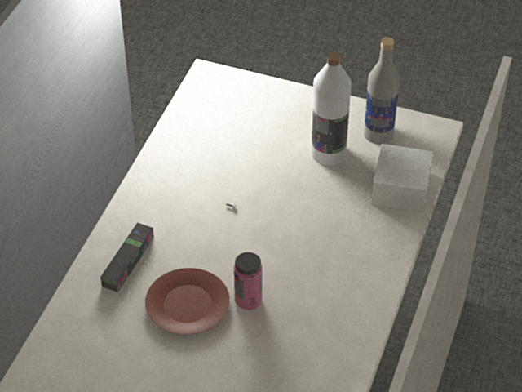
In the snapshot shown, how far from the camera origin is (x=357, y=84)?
13.973 feet

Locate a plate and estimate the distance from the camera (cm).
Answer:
(187,300), 270.4 cm

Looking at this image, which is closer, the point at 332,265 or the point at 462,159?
the point at 332,265

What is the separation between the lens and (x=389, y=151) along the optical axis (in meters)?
2.92

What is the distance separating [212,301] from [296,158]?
49.2 cm

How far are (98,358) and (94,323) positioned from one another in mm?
95

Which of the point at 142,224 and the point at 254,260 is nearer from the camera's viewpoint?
the point at 254,260

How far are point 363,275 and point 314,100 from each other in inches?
17.18

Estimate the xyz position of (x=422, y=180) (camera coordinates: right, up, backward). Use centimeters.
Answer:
(38.0, 3.7, -285.9)

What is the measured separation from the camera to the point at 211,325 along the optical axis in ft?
8.67

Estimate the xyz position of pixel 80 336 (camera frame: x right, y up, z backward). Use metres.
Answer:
(-0.392, -0.304, -2.643)

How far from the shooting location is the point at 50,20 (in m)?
2.86

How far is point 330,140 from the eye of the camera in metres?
2.93

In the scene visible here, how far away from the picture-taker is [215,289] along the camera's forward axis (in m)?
2.72

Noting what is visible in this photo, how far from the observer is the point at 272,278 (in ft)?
9.03

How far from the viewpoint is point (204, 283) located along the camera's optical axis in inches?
107.53

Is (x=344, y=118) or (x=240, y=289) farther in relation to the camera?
(x=344, y=118)

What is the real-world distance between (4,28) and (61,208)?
686 mm
